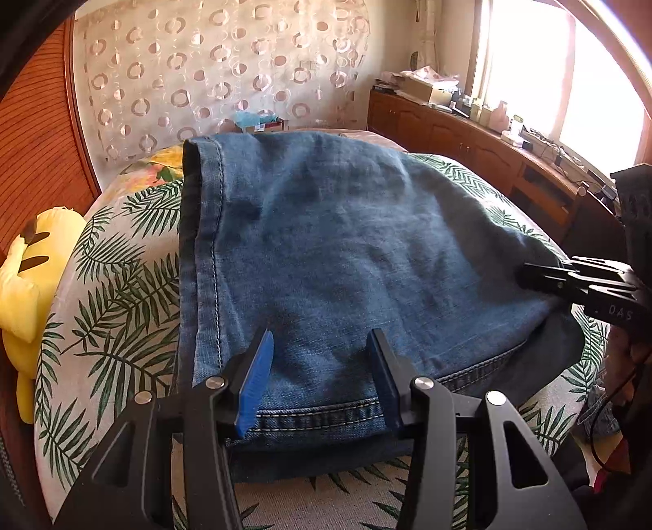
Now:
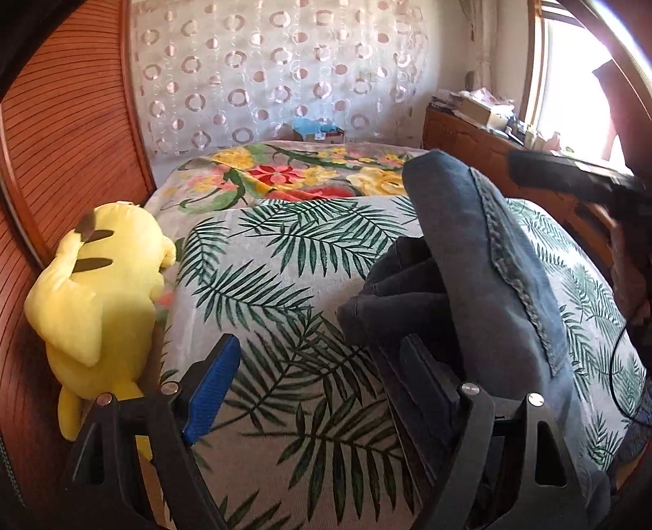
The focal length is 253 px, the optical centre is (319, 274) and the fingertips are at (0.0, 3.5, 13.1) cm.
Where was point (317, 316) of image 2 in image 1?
[141, 266]
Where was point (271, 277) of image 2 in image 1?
[124, 242]
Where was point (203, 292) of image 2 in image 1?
[82, 260]
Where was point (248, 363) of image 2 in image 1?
[91, 303]
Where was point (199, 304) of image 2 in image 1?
[78, 268]
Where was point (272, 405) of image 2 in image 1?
[95, 331]
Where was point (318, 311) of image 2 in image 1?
[143, 262]
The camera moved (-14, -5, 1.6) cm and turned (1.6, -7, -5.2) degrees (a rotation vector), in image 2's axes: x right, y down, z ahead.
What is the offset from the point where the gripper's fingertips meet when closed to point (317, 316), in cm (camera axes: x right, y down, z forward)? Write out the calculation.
Match in image 1: (141, 266)
Lens distortion: too large to triangulate
Depth ≈ 20.0 cm
Right of the camera = (x − centre x) × depth / focal length = (317 − 319) × 20.0 / 253 = -0.2 cm
Down from the camera = (y − centre y) × depth / focal length = (316 − 274) × 20.0 / 253 = 3.3 cm
From the fingertips = (right, down, depth) − fingertips = (-0.2, 3.3, 20.0) − (0.0, 3.5, 13.1) = (-0.2, -0.2, 6.9) cm
Would the fingertips close on that exact spot? no
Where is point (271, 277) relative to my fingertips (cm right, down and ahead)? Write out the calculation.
Match in image 1: (124, 242)
Lens distortion: too large to triangulate
Depth ≈ 22.8 cm
Right of the camera = (x − centre x) × depth / focal length = (271 − 319) × 22.8 / 253 = -4.3 cm
Down from the camera = (y − centre y) × depth / focal length = (277 − 274) × 22.8 / 253 = 0.3 cm
From the fingertips = (right, down, depth) − fingertips = (-4.3, 0.3, 22.8) − (0.0, 3.5, 13.1) = (-4.3, -3.2, 9.7) cm
Would the fingertips close on that exact spot? no
